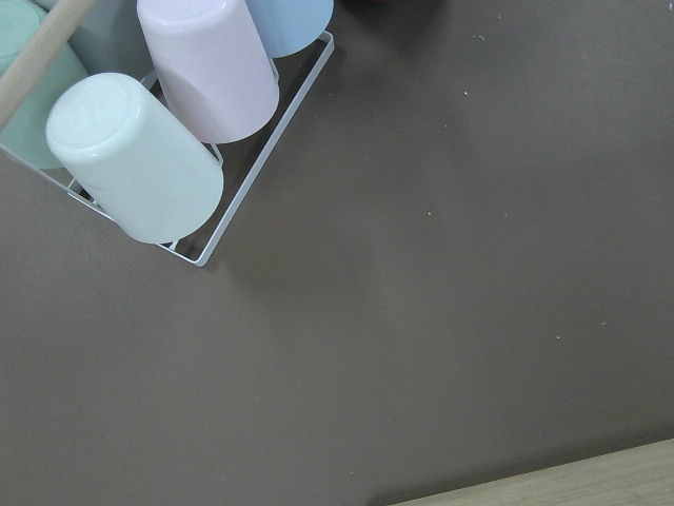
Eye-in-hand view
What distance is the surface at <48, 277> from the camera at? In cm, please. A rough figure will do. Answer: approx. 40 cm
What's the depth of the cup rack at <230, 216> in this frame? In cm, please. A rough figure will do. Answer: approx. 40 cm
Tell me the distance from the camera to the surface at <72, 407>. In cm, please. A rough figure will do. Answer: approx. 38 cm
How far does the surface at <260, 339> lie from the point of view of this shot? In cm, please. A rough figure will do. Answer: approx. 38 cm
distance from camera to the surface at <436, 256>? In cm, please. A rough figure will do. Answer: approx. 38 cm
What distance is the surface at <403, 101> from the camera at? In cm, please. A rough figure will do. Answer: approx. 42 cm
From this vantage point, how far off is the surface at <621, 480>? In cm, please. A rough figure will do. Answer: approx. 33 cm
